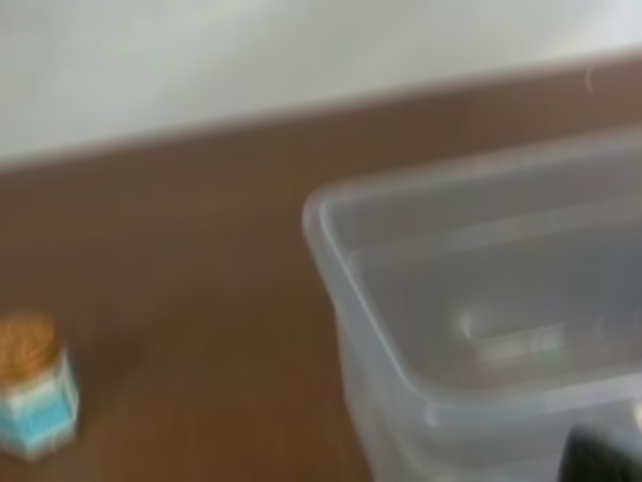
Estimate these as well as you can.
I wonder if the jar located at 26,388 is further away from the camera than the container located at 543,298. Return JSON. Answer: {"estimate": false}
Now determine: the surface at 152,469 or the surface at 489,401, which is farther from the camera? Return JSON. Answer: {"estimate": "surface at 152,469"}
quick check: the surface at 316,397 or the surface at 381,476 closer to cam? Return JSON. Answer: {"estimate": "surface at 381,476"}
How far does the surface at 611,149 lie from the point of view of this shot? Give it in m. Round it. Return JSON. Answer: {"estimate_m": 0.33}
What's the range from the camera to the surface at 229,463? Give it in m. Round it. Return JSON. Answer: {"estimate_m": 0.31}
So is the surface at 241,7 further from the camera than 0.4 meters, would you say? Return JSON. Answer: {"estimate": true}
